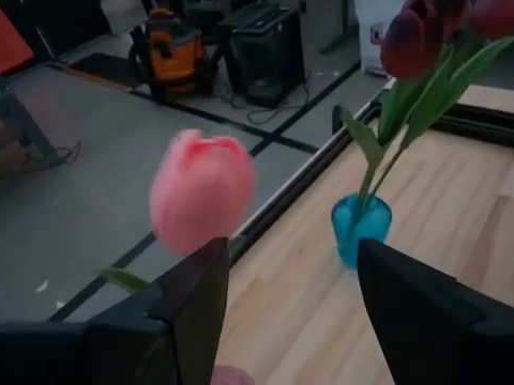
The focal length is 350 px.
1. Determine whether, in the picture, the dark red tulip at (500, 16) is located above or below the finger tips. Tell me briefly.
In the picture, the dark red tulip at (500, 16) is above the finger tips.
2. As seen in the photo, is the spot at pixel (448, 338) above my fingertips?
No.
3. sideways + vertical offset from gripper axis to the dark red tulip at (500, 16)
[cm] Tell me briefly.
It's 14.3cm to the right and 8.9cm up.
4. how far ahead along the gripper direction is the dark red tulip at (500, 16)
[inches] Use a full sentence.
Ignoring sideways offset, the dark red tulip at (500, 16) is ahead of the fingertips along the tool axis by 6.1in.
